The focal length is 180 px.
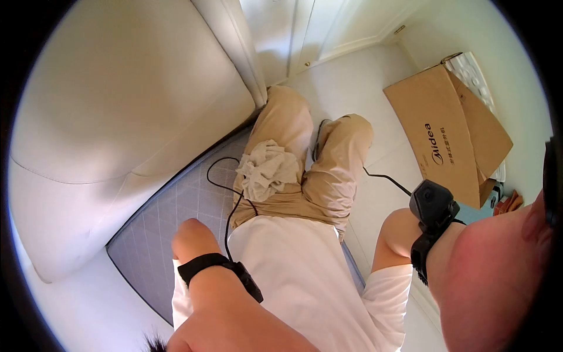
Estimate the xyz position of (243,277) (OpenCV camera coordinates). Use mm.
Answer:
(-49, 120, 200)

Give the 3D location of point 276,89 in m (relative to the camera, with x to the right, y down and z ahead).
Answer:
(-0.017, -0.279, 0.490)

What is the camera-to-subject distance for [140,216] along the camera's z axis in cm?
68.2

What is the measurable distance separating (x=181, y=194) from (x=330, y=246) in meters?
0.612

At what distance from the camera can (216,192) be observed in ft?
2.230

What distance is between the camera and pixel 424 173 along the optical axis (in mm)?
1039

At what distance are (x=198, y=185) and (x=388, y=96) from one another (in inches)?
49.80

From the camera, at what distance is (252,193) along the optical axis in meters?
0.495

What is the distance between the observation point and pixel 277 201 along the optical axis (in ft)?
1.854

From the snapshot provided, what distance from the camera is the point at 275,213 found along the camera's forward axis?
1.770ft

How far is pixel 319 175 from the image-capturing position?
1.892ft

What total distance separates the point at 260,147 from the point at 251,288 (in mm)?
346

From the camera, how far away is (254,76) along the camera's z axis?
329 mm

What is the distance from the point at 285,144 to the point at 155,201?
0.637 metres

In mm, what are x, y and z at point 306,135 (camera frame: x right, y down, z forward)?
(77, -147, 555)

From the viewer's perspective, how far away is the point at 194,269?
16.2 cm
